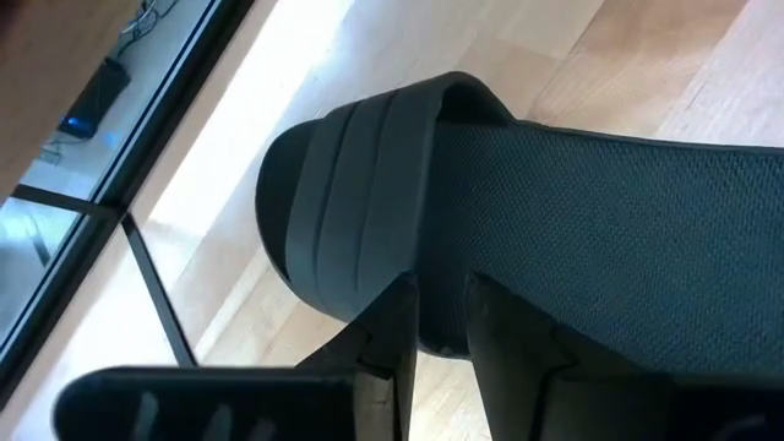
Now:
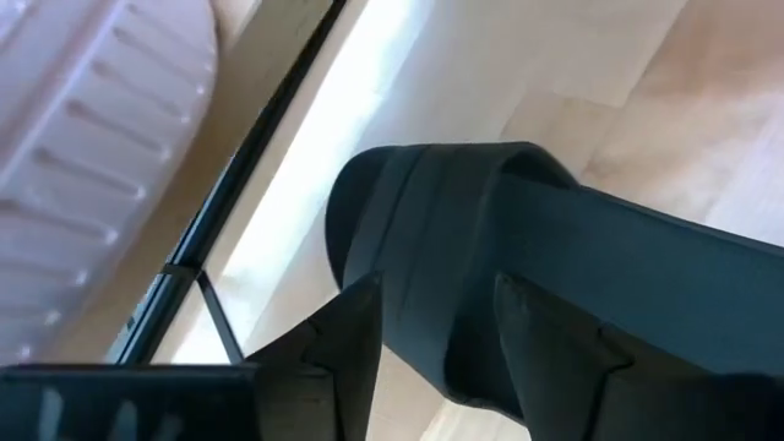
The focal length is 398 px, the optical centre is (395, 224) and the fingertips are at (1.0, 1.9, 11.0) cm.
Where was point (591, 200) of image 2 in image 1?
[530, 133]
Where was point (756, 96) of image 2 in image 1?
[685, 55]
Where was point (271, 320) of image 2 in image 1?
[200, 265]
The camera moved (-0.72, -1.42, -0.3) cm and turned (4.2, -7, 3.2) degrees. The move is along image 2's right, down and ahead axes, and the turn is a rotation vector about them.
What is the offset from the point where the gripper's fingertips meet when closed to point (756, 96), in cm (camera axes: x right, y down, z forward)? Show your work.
Match in image 1: (685, 55)
Lens distortion: small
Corrected for the turn = (685, 55) rotated by (-4.2, 7, -3.2) degrees = (746, 55)
Shift in y = 55 - 96 = -41 px
Pixels from centre = 55 - 224 = -169 px
Depth = (focal length * move down - pixels from centre * move ahead) / shift = (398 * (-1.42) - (-169) * (-0.3)) / (-41) = (-565.16 - 50.7) / (-41) = -615.86 / (-41) = 15.0 cm
Right of the camera: about 13.8 cm
Down from the camera: about -4.9 cm
Offset = (right, down, depth) - fingertips = (13.8, -4.9, 15.0) - (1.0, 1.9, 11.0) = (12.8, -6.8, 4.0) cm
If I closed now, would that point be between the fingertips? no
